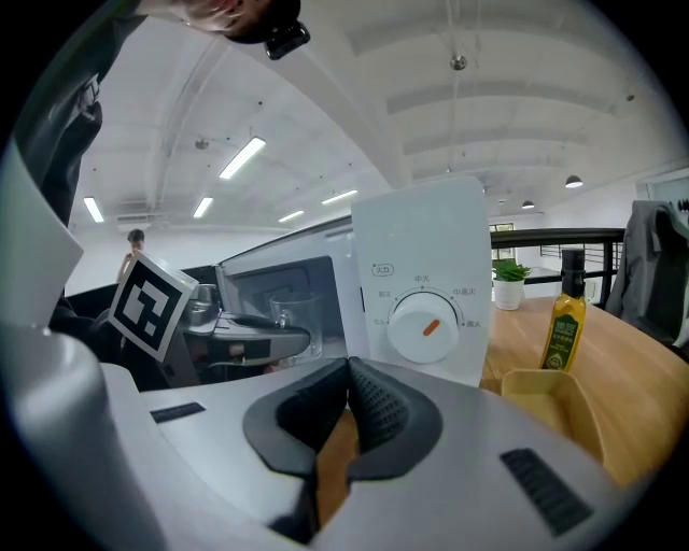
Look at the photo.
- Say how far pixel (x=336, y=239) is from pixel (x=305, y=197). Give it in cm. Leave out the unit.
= 685
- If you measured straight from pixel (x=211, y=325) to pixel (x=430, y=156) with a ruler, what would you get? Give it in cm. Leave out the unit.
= 599
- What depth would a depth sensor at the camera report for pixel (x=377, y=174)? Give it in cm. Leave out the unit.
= 507
